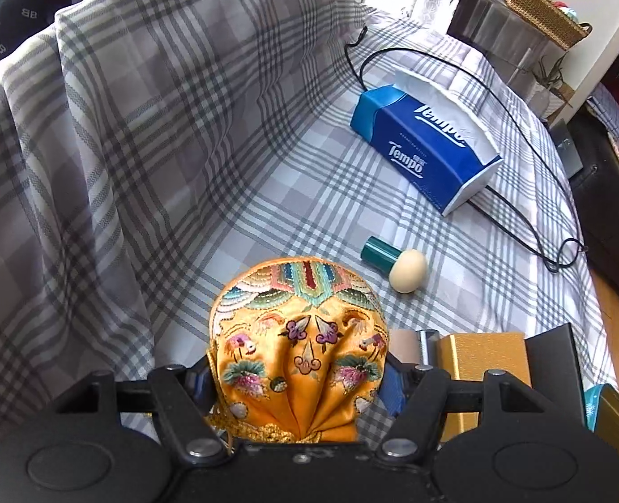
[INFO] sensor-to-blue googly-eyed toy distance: Not in frame
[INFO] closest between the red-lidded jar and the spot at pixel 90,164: Not in this picture
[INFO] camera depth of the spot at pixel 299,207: 32cm
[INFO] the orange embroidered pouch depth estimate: 11cm
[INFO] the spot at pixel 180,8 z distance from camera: 18cm
